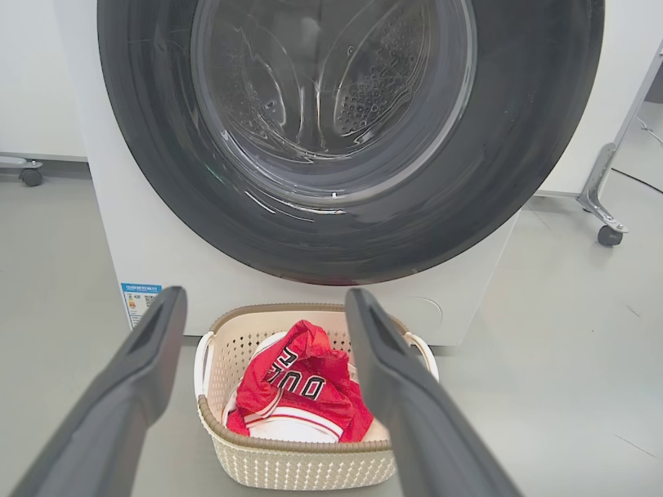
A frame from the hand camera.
Prompt: As seen in the photo, which lies farther from the camera: the surface at <535, 229> or the basket seen at <305, 467>?
Response: Between the surface at <535, 229> and the basket seen at <305, 467>, the object deeper in the scene is the surface at <535, 229>.

Prompt: How far does the surface at <442, 103> lie from the point of view of this shot in meters?
Response: The surface at <442, 103> sits 0.465 m from the camera.

Prompt: Answer this for the image: the surface at <426, 252> closer to the camera than the surface at <79, 259>? Answer yes or no.
Response: Yes

Prompt: The surface at <438, 15> — depth in meters?
Response: Along the camera's viewing axis, the surface at <438, 15> is 0.443 m out.

Prompt: For this image, determine the depth of the surface at <212, 118>. Answer in meters.
Response: The surface at <212, 118> lies at roughly 0.486 m from the camera.

Prompt: distance the basket seen at <305, 467> and the surface at <442, 103>
Answer in meters.
Response: As the crow flies, the basket seen at <305, 467> to the surface at <442, 103> is 0.419 m.

Prompt: What's the straight distance from the surface at <438, 15> over to the surface at <426, 252> in meters?
Response: A string stretched from the surface at <438, 15> to the surface at <426, 252> would measure 0.260 m.

